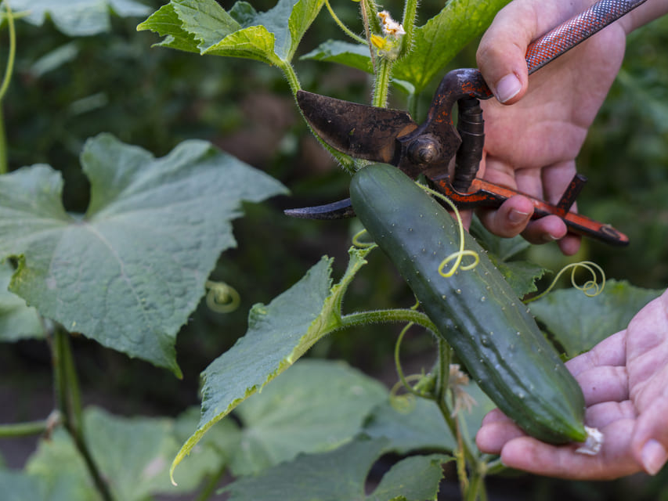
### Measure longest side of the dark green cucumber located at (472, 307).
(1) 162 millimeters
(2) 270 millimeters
(1)

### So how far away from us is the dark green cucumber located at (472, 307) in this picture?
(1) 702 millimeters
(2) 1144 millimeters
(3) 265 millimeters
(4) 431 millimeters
(4)

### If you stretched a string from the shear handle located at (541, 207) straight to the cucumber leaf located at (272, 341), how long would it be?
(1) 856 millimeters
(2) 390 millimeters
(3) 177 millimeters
(3)

